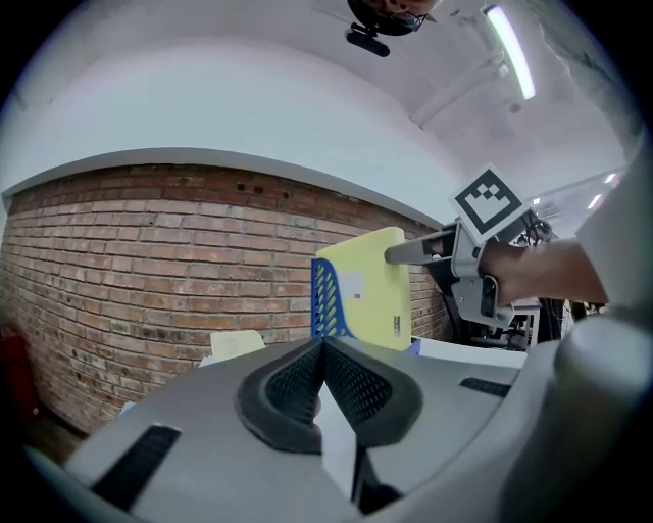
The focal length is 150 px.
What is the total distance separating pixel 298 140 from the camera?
52.4 centimetres

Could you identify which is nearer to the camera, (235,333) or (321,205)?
(235,333)

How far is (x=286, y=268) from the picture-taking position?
583mm

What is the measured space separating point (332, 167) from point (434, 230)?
3.554 feet

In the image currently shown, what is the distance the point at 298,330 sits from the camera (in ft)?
1.857

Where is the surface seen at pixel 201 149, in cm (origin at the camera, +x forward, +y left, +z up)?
(36.8, 41.9, 38.3)

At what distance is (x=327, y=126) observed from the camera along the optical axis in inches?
23.90

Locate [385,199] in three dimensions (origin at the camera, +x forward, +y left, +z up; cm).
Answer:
(73.8, -31.1, 32.5)

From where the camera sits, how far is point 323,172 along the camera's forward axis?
0.556m

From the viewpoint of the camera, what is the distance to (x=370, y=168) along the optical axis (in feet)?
2.261

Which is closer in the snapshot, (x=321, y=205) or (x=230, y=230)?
(x=230, y=230)

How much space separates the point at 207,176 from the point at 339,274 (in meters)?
0.644

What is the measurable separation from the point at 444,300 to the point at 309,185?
45.18 inches

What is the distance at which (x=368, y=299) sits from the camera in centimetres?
26.5

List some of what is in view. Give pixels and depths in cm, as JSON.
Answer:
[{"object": "folder", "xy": [369, 297], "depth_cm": 26.3}]

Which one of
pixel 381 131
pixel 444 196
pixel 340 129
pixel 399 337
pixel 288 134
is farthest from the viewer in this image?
pixel 444 196

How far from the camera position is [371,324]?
256 mm

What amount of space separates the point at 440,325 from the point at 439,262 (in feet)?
4.302
